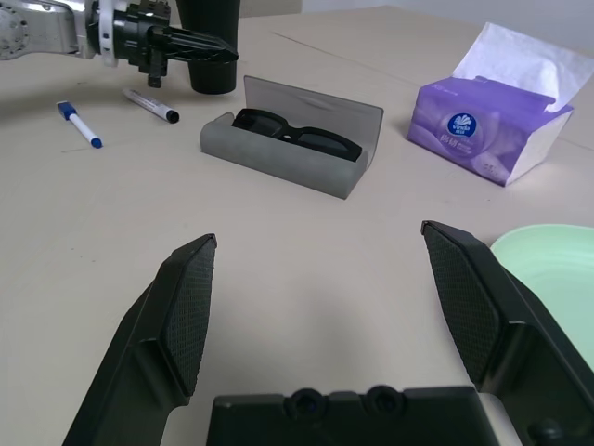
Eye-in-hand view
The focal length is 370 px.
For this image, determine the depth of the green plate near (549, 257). About 27.2 cm from the camera.
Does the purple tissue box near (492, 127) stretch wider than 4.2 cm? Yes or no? yes
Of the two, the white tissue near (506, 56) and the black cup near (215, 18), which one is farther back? The black cup is the more distant one.
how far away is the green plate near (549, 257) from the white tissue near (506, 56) Best guess: 21.9 cm.
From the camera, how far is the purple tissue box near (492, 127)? The camera is 34.1 cm from the purple tissue box near (492, 127).
